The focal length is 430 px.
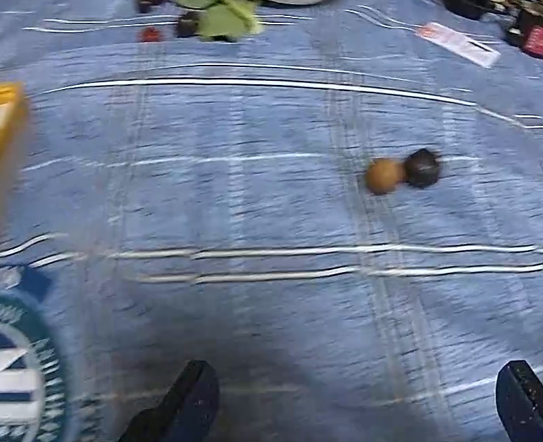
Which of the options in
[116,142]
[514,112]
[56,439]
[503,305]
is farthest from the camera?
[514,112]

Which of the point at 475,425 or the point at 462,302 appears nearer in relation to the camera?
the point at 475,425

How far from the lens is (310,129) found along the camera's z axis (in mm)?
285

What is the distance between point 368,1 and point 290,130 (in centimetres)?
25.9

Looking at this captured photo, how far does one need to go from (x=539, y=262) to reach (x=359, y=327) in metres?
0.128

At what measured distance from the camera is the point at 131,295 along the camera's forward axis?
0.206m

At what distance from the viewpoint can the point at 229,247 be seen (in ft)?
0.744

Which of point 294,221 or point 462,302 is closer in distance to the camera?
point 462,302

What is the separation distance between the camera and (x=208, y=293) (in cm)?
21.0

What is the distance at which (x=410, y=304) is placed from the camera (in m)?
0.206

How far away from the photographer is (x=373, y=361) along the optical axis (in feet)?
0.619

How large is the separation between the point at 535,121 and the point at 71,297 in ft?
1.244

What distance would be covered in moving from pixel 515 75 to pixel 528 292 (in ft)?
0.873

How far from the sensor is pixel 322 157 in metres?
0.270

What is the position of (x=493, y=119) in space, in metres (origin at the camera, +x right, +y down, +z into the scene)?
(0.178, -0.087, 0.307)

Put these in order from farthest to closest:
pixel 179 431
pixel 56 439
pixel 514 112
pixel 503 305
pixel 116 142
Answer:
pixel 514 112 > pixel 116 142 > pixel 503 305 > pixel 56 439 > pixel 179 431

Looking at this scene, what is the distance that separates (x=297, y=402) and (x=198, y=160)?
0.518 feet

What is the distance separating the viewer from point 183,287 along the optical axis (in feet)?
0.693

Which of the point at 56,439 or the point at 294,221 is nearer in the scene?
the point at 56,439

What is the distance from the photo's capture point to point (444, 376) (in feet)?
0.593

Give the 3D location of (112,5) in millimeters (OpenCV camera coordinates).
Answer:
(-190, -240, 412)

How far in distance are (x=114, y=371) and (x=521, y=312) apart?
0.217m

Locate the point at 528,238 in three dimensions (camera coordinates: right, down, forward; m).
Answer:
(0.163, 0.010, 0.235)
